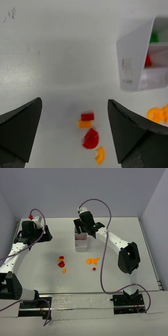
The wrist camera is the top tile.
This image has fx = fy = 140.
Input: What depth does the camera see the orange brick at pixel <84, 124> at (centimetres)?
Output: 33.9
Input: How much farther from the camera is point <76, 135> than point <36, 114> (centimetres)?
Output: 20.8
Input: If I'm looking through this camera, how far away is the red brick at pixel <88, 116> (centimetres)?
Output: 34.0
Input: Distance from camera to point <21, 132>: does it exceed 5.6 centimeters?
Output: yes
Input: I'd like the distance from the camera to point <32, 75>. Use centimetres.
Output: 31.0
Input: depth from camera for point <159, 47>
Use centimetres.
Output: 32.3
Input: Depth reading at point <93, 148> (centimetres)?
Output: 35.4
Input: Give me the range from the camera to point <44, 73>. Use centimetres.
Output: 31.9
